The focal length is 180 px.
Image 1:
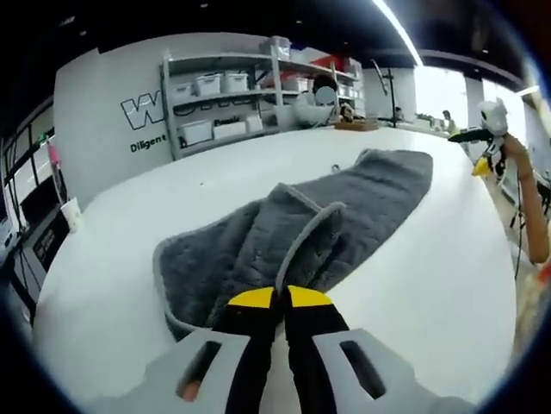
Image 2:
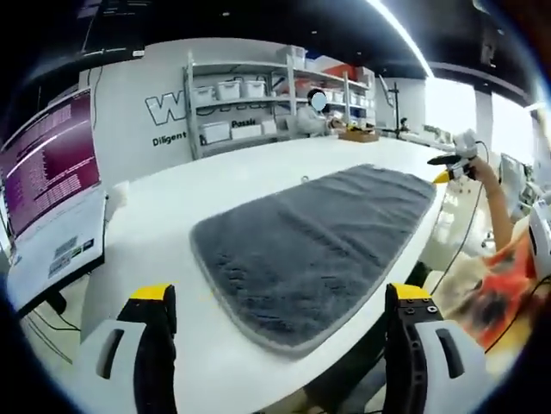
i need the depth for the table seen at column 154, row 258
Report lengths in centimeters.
27
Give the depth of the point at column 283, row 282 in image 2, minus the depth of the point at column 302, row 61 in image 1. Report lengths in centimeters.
-219
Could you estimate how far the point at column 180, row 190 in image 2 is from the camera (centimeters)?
58
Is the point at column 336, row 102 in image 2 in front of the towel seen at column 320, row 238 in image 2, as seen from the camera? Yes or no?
No.
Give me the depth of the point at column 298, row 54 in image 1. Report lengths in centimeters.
231
